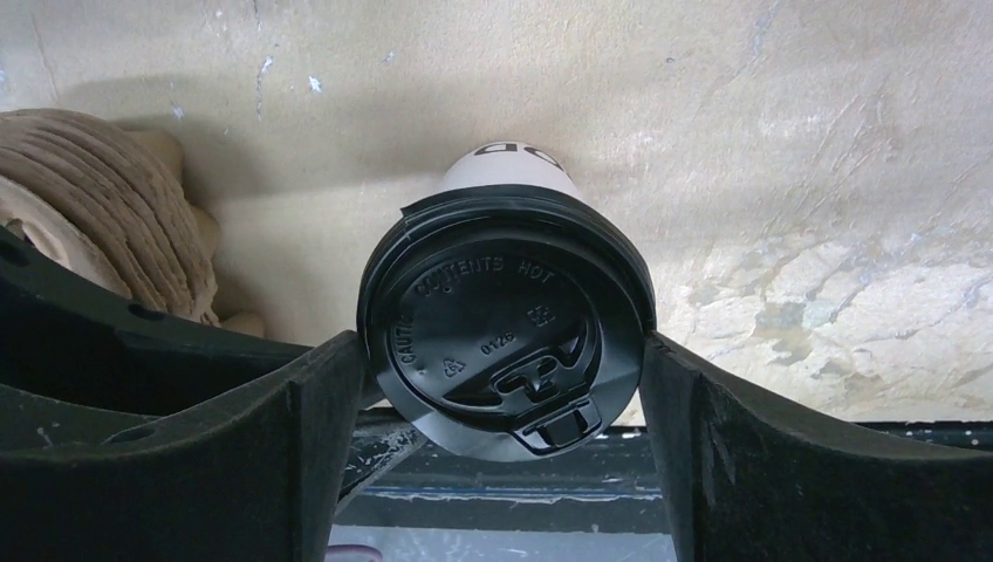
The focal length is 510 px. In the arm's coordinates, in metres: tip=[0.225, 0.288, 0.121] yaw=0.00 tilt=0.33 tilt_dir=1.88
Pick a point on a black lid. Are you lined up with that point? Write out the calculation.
Black lid: pixel (508, 307)
Where the gripper would land: (500, 340)
Error right in the picture ≈ 0.003 m
Error up in the picture ≈ 0.017 m
Picture right, in the arm's axes = (cos(yaw), sin(yaw)) = (cos(0.00), sin(0.00)) = (1.000, 0.000)
Picture up, in the arm's axes = (-sin(yaw), cos(yaw)) = (0.000, 1.000)
Move = error right × picture right + error up × picture up = 0.003 × (1.000, 0.000) + 0.017 × (0.000, 1.000) = (0.003, 0.017) m
Target = tip + move = (0.225, 0.288) + (0.003, 0.017) = (0.228, 0.305) m
Distance to move = √(0.003² + 0.017²) = 0.017 m
Lined up (within 0.02 m)? 0.017 < 0.02, so yes
